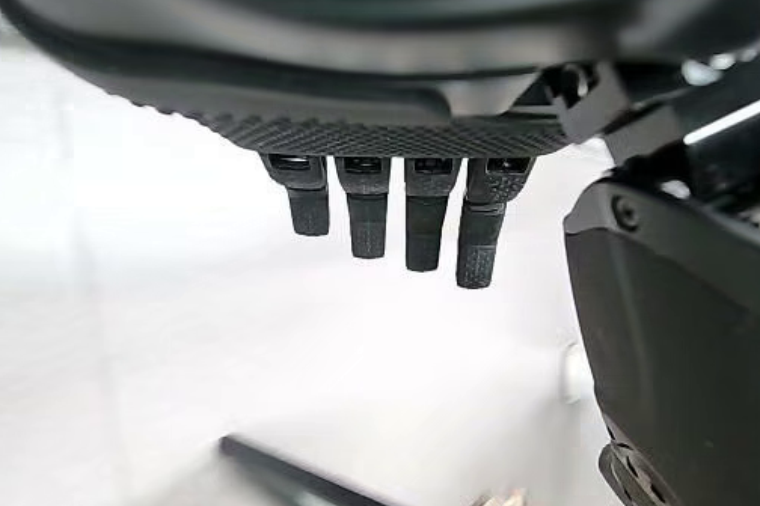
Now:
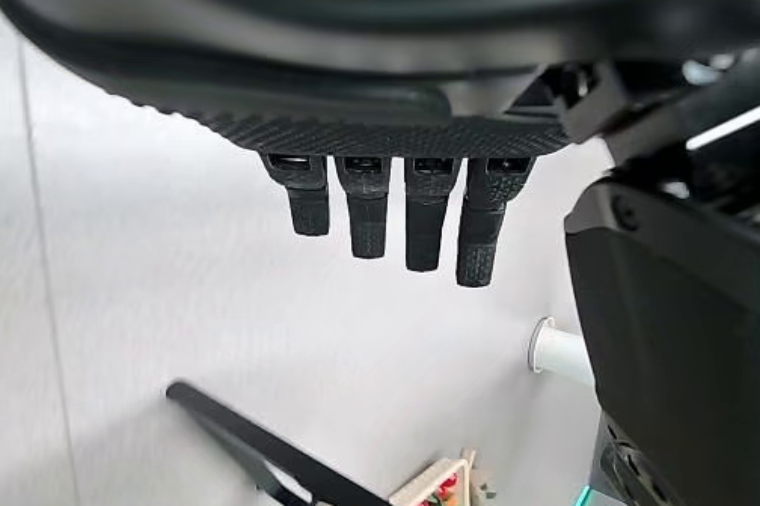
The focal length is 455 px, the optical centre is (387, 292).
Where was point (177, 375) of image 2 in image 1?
[225, 431]
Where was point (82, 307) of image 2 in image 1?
[134, 370]
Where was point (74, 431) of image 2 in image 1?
[130, 497]
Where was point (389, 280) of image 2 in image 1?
[417, 318]
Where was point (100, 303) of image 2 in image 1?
[150, 364]
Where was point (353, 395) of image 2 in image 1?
[394, 438]
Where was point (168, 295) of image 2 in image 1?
[212, 351]
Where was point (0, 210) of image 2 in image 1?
[58, 282]
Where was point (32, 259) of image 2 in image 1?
[87, 327]
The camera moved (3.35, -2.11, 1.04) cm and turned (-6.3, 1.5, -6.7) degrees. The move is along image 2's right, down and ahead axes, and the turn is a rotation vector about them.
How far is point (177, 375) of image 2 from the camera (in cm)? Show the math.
In image 1: (225, 431)
Lens distortion: small
With the camera's turn undone = (225, 431) rotated by (6.3, -1.5, 6.7) degrees = (204, 359)
Parallax in x = 204 − 177 = 27 px
Pixels from centre = 204 − 387 = -183 px
Depth = (focal length × move right − pixels from centre × move ahead) / parallax = (455 × 3.35 − (-183) × 1.04) / 27 = (1524.25 − (-190.32)) / 27 = 1714.57 / 27 = 63.5 cm
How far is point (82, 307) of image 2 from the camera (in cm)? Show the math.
In image 1: (134, 370)
Lens distortion: small
With the camera's turn undone = (134, 370) rotated by (6.3, -1.5, 6.7) degrees = (116, 289)
Parallax in x = 116 − 82 = 34 px
Pixels from centre = 116 − 387 = -271 px
Depth = (focal length × move right − pixels from centre × move ahead) / parallax = (455 × 3.35 − (-271) × 1.04) / 34 = (1524.25 − (-281.84)) / 34 = 1806.09 / 34 = 53.1 cm
